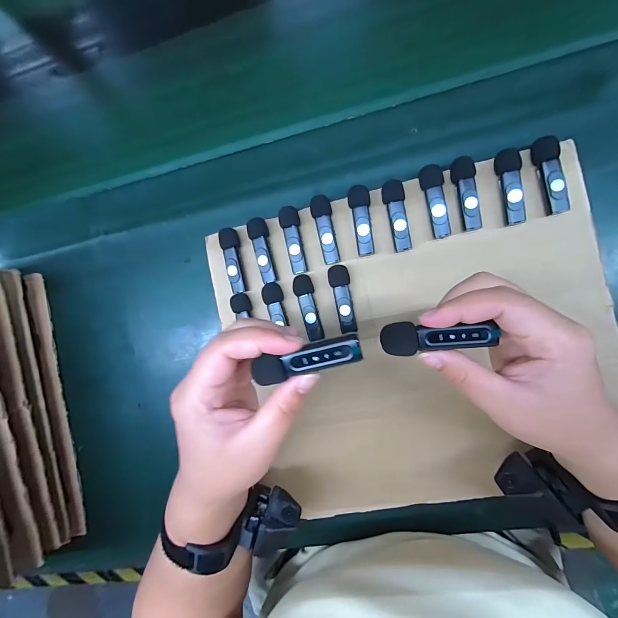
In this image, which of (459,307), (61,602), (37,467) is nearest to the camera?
(459,307)

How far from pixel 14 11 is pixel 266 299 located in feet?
2.075

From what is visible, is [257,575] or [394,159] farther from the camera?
[257,575]

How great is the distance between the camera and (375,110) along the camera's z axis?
312mm

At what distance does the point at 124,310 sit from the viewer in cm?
36.5

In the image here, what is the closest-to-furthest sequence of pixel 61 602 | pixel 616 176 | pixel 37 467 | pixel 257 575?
pixel 616 176 < pixel 37 467 < pixel 257 575 < pixel 61 602

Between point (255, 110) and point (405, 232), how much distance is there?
0.212m

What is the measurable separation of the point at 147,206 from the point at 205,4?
419mm

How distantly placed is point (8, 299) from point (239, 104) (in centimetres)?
31.7

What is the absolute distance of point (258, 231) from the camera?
305 mm

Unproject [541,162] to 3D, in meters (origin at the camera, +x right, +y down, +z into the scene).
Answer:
(0.196, -0.123, 0.264)

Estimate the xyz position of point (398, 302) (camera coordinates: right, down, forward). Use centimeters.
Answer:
(8.4, -0.6, 29.5)

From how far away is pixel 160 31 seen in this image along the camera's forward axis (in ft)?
1.697

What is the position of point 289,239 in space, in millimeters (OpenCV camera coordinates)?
(-19, -66, 298)

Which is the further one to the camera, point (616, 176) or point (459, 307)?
point (616, 176)

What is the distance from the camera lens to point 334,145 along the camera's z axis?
1.042 feet

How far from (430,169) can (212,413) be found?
10.48 inches

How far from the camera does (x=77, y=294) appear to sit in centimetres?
35.6

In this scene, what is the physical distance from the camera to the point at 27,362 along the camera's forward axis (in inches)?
13.02

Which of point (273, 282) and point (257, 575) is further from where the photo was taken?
point (257, 575)

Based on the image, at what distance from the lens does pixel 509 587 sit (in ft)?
0.669

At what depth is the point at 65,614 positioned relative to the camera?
43.33 inches

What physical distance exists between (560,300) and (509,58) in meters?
0.229
